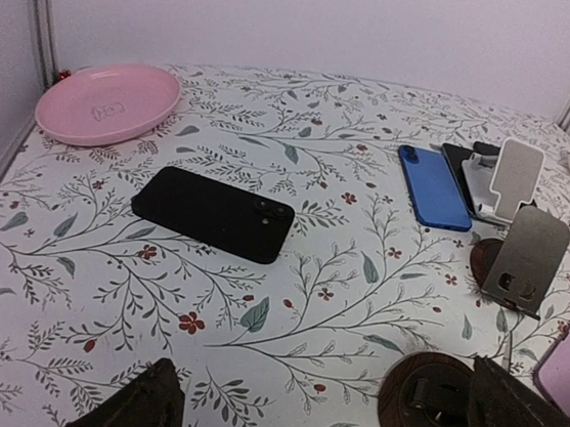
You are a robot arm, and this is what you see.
| the purple phone at [569, 374] position wrt fingertips | 243mm to the right / 175mm down / 102mm forward |
| the blue phone at [437, 201] offset from gripper (L/R) | 131mm to the right |
